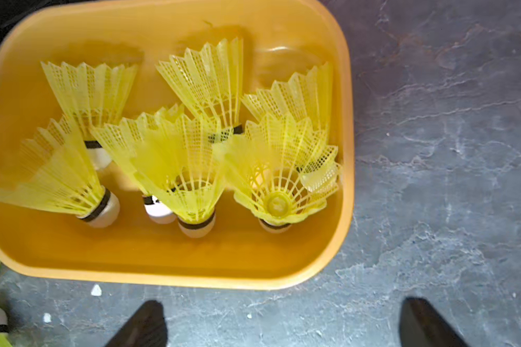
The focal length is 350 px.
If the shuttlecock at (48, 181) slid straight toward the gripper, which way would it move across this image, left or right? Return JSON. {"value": "right"}
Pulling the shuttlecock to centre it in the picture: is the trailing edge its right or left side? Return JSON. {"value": "left"}
